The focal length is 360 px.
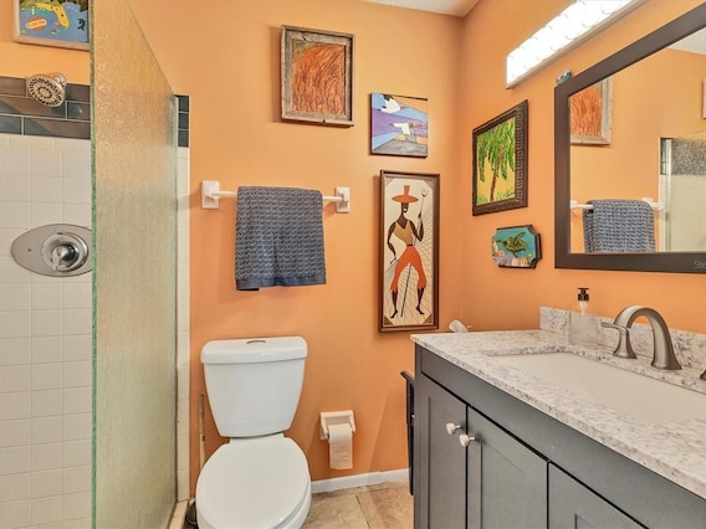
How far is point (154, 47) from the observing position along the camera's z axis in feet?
5.09

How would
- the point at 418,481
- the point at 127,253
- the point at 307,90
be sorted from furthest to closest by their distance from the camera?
the point at 307,90, the point at 418,481, the point at 127,253

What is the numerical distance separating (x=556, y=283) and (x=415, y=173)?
0.85 meters

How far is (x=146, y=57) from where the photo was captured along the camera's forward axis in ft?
3.54

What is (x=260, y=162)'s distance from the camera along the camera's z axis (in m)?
1.68

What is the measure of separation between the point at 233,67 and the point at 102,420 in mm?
1521

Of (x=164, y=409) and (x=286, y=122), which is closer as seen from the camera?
(x=164, y=409)

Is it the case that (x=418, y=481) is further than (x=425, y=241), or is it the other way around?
(x=425, y=241)

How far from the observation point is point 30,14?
137 centimetres

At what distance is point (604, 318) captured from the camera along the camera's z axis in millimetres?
1178

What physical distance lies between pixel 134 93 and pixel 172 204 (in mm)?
575

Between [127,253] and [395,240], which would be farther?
[395,240]

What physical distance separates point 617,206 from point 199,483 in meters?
1.58

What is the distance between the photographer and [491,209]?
1690 mm

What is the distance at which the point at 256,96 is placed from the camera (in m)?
1.67

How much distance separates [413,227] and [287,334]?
0.82 metres

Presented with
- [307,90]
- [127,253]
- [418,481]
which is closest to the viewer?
[127,253]

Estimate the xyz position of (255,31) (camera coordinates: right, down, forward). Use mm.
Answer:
(-455, -1083, 1663)

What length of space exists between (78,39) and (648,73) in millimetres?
1997

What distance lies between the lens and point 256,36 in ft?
5.47

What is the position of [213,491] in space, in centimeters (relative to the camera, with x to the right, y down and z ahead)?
(-44, 72, 113)

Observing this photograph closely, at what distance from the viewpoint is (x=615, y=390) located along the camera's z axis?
0.96 meters

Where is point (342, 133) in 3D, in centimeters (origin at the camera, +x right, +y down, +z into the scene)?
(-5, -64, 178)
